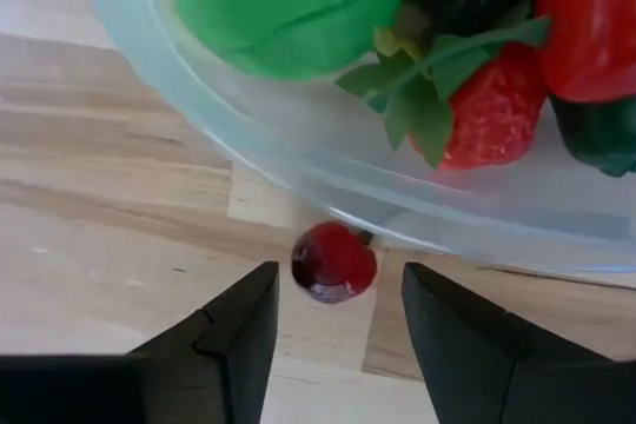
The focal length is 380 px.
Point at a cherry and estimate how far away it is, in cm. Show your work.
Pixel: (332, 254)
Opposite edges: (292, 262), (376, 262)
Apparent span = 376 - 292 = 84 px
True span ≈ 2.3 cm
Depth = focal length × true span / apparent span = 380 × 2.3 / 84 = 10.4 cm
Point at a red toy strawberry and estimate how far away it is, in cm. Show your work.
Pixel: (497, 100)
Opposite edges: (489, 164), (504, 47)
Apparent span = √((504 - 489)² + (164 - 47)²) = 118 px
True span ≈ 2.2 cm
Depth = focal length × true span / apparent span = 380 × 2.2 / 118 = 7.1 cm
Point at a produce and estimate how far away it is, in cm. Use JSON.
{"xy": [280, 39], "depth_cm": 6.5}
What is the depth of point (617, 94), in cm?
6.2
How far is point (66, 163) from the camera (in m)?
0.114
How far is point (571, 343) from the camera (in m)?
0.064
